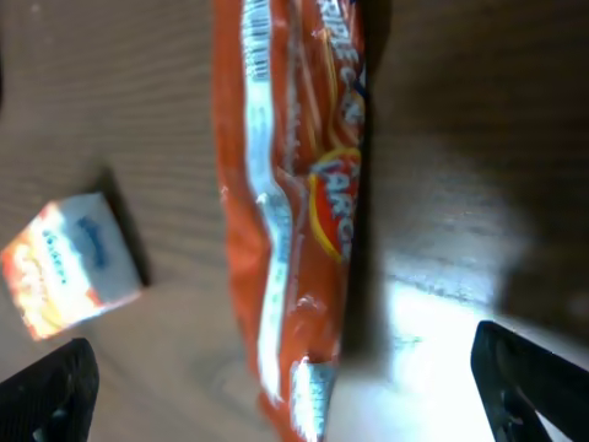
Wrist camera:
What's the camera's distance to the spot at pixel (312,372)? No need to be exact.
Depth: 102 millimetres.
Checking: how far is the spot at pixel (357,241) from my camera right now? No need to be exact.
Somewhere near 121 millimetres.
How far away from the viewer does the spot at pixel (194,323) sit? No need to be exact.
That's 169 millimetres.
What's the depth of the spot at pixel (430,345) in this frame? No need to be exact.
Around 116 millimetres.
